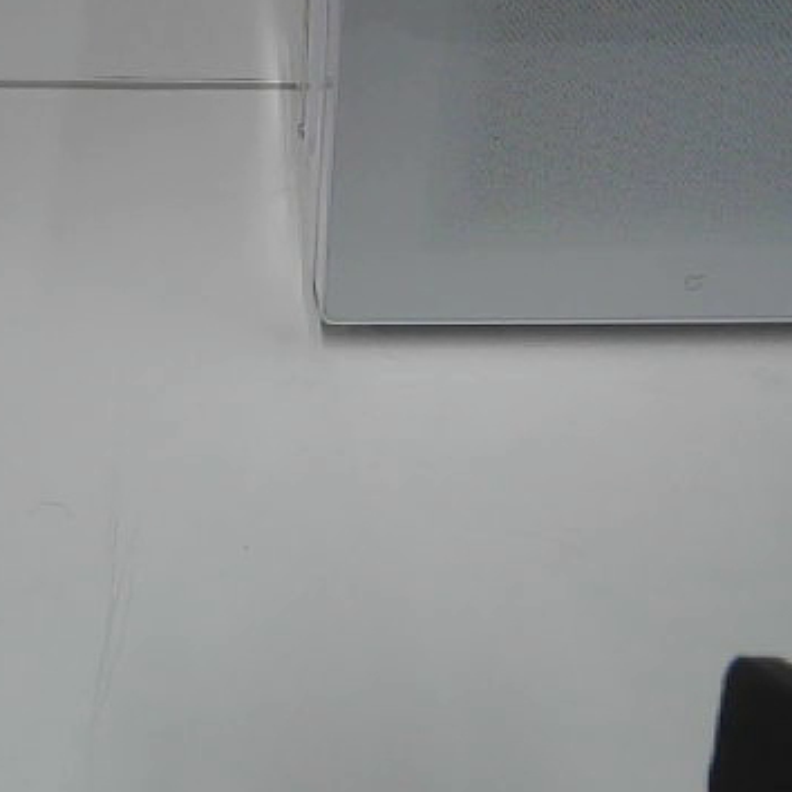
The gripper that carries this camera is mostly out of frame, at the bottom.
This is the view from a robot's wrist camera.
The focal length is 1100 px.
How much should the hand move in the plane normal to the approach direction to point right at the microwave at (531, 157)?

right 11.1 cm / up 3.3 cm

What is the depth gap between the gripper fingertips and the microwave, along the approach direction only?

roughly 39.1 cm

